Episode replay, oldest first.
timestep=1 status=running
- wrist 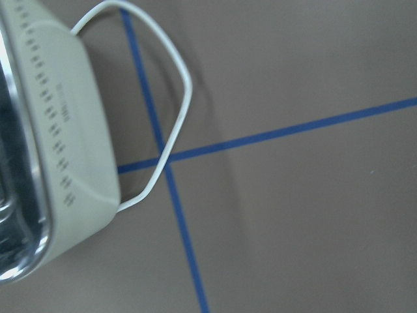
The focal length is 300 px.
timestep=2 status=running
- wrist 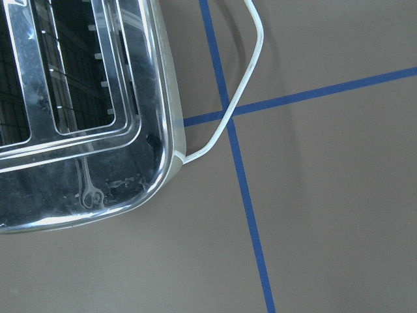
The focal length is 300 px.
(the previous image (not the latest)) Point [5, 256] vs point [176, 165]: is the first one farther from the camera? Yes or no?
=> No.
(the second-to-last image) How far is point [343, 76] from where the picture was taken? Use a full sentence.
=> Along the camera's viewing axis, point [343, 76] is 36.8 cm out.
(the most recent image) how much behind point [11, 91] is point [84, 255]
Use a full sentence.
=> The depth gap between point [11, 91] and the farther point [84, 255] is 13.2 cm.
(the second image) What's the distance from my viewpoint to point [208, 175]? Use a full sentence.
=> The distance between the lens and point [208, 175] is 37.1 cm.
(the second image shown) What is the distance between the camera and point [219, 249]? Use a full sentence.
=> Relative to the camera, point [219, 249] sits at a depth of 37.5 cm.
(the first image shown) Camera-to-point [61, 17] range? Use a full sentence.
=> The depth at point [61, 17] is 36.6 cm.
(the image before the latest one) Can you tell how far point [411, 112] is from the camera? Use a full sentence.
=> Looking through the camera, point [411, 112] is about 36.8 cm away.
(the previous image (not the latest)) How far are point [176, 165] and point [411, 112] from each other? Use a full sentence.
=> The real-world distance between point [176, 165] and point [411, 112] is approximately 29.5 cm.
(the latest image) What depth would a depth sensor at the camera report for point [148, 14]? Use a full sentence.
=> The z-distance from the camera to point [148, 14] is 18.7 cm.
